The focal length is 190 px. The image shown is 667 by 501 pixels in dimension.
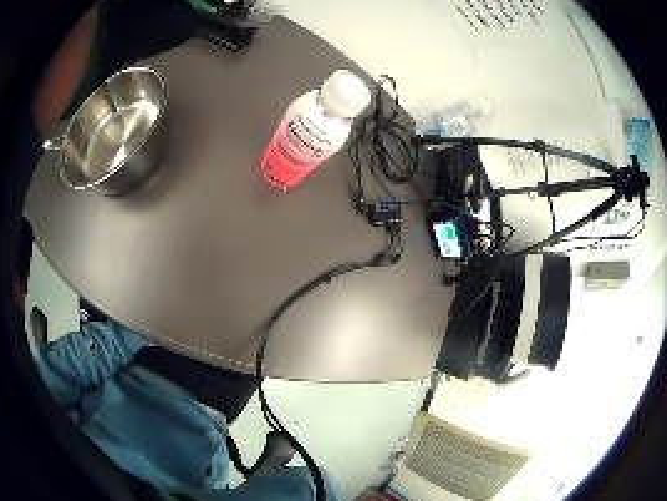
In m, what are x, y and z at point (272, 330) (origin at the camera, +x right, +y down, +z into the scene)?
(-0.094, 0.124, 0.270)

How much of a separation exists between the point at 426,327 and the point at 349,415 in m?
1.188

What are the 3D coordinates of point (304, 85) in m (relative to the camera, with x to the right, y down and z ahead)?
(-0.061, -0.344, 0.307)

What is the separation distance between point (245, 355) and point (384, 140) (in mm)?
528

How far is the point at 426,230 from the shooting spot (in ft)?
1.561

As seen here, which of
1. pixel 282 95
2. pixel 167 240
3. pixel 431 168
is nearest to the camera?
pixel 167 240

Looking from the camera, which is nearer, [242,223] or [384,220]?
[242,223]

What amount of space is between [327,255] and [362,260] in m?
0.076

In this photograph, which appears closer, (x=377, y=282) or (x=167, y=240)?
(x=167, y=240)

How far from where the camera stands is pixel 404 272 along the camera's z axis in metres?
0.423

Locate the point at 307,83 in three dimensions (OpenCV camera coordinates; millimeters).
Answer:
(-56, -356, 310)

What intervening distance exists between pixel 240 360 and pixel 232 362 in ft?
0.040

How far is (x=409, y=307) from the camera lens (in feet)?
1.405

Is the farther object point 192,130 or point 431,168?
point 431,168

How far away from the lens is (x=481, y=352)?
22.51 inches

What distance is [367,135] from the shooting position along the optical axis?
377 mm

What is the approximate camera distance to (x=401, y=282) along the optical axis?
0.416 meters

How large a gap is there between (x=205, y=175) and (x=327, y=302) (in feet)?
0.916

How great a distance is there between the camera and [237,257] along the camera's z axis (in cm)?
24.8

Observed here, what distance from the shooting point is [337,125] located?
5.33 inches

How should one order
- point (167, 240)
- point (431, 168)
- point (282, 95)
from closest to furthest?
point (167, 240)
point (282, 95)
point (431, 168)

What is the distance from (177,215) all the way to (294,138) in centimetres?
19.0

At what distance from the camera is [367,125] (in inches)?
14.50
